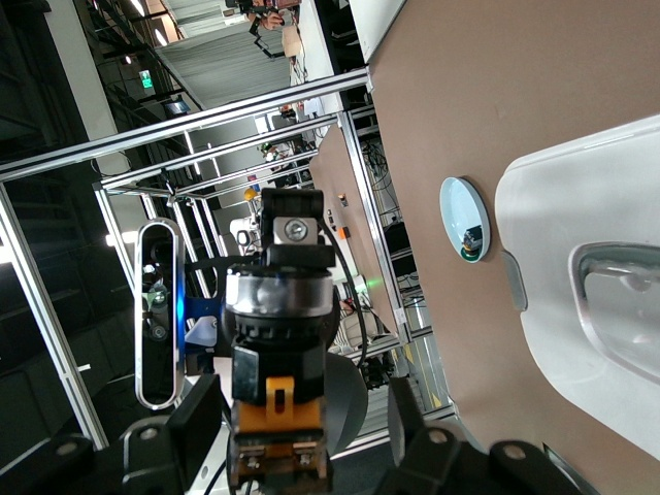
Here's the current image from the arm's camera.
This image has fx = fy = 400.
less depth (the surface at x=427, y=426 vs the surface at x=505, y=410):
surface at x=427, y=426
viewer distance to the surface at x=432, y=474 (mm):
92
distance camera to the surface at x=619, y=62 (mm):
393
closest to lens, the surface at x=467, y=204 or the surface at x=533, y=74:
surface at x=533, y=74
distance camera to the surface at x=566, y=126 (mm):
485
estimated 3D distance, the surface at x=533, y=74 to the surface at x=566, y=126 (mm):
86
